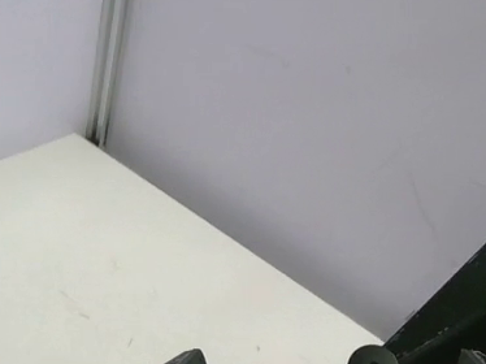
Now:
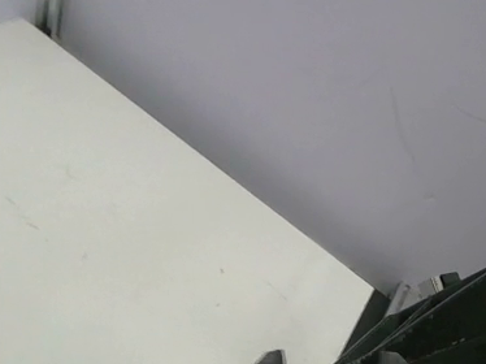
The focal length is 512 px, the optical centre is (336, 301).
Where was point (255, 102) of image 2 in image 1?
[282, 188]
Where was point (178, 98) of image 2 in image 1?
[211, 190]
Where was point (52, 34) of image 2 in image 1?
[100, 144]
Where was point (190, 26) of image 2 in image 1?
[221, 127]
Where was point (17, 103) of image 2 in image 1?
[69, 205]
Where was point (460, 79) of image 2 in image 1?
[473, 155]
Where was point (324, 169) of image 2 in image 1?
[350, 245]
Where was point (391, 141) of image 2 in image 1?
[412, 215]
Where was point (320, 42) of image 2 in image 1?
[340, 132]
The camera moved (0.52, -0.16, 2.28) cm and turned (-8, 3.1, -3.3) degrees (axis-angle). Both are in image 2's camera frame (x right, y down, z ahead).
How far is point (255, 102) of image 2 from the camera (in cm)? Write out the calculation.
In image 1: (282, 188)
Lens distortion: small
Corrected for the turn = (282, 188) rotated by (8, -3.1, 3.3) degrees = (260, 105)
Parallax in x = 260 - 255 = 5 px, too small to triangulate
Depth ~ 79.3 cm
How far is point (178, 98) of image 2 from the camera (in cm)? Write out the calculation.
In image 1: (211, 190)
Lens distortion: small
Corrected for the turn = (211, 190) rotated by (8, -3.1, 3.3) degrees = (184, 102)
Parallax in x = 184 - 178 = 6 px, too small to triangulate
Depth ~ 83.7 cm
